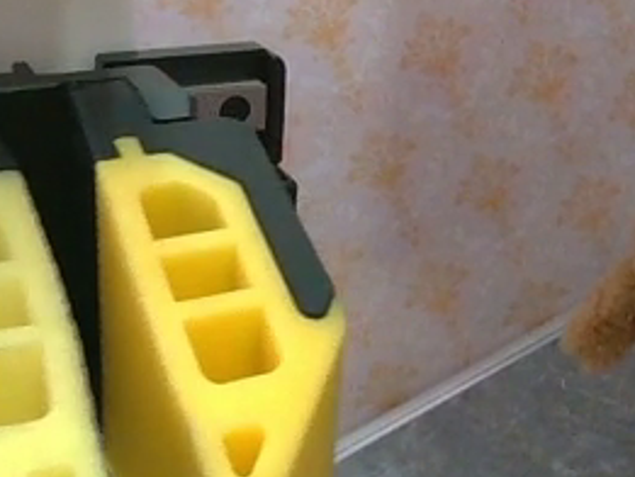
Query: Which of pixel 560,249 and pixel 30,156 is the camera farther from?
Result: pixel 560,249
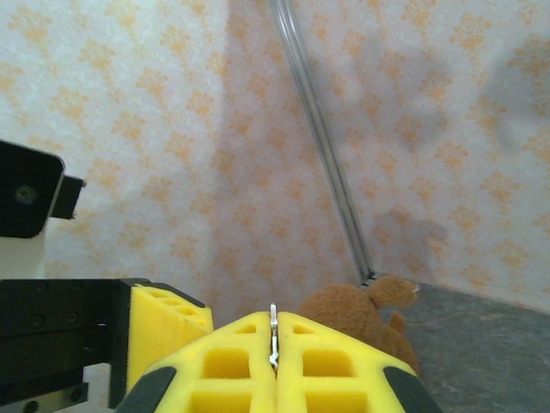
Query: Which of pixel 56,195 and pixel 499,128 is the camera farther from?
Result: pixel 499,128
